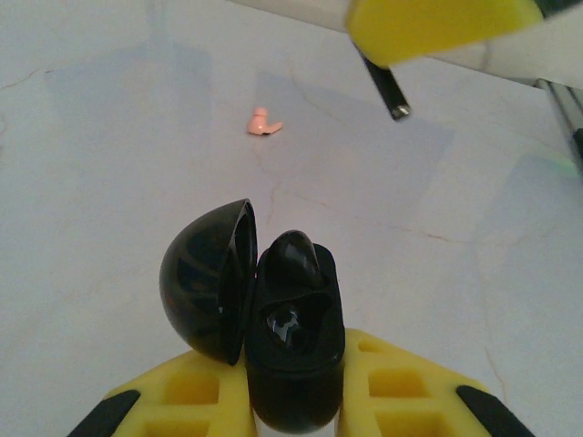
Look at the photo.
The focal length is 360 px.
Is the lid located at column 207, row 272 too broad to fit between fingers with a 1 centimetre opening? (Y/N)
Y

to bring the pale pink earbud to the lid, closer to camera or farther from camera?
closer

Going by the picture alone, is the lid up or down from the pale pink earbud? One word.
down

